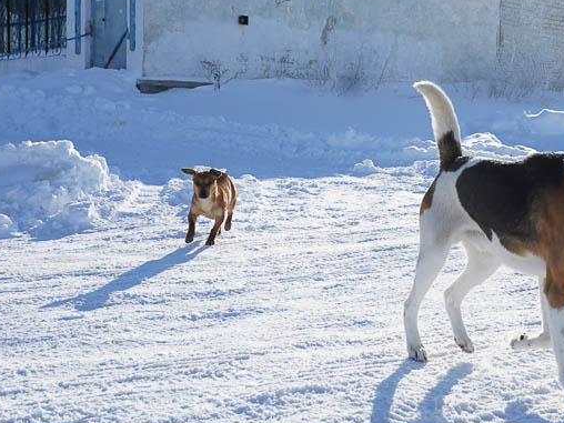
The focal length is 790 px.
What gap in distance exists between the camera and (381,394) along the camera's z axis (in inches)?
136

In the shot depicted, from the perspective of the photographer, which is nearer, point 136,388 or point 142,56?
point 136,388

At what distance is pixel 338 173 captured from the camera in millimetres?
10192

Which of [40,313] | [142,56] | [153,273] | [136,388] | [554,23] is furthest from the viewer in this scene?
[554,23]

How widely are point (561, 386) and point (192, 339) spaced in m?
1.92

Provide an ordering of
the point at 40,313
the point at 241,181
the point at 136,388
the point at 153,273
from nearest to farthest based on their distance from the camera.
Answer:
1. the point at 136,388
2. the point at 40,313
3. the point at 153,273
4. the point at 241,181

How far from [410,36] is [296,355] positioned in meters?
17.4

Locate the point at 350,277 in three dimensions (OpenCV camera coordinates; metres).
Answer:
(0.49, 0.47, 5.63)

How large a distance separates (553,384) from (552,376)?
0.32ft

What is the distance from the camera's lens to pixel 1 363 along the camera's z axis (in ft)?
12.9

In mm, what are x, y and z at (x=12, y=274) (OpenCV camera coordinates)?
(-1831, 438, 5707)

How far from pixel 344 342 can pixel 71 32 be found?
50.1ft

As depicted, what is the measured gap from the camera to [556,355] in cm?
327

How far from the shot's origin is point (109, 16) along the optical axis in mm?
17405

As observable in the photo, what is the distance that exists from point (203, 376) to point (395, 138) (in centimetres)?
959

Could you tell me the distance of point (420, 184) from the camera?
9.61 meters

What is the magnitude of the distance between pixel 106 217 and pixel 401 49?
13802 millimetres

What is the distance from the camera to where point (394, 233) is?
23.2 feet

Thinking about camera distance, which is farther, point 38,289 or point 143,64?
point 143,64

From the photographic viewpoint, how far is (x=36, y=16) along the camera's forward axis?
63.9 feet

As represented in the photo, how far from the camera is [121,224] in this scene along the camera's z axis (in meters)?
7.58

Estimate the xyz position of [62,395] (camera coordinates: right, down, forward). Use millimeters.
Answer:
(-920, 784, 3494)

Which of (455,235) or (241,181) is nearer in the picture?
(455,235)
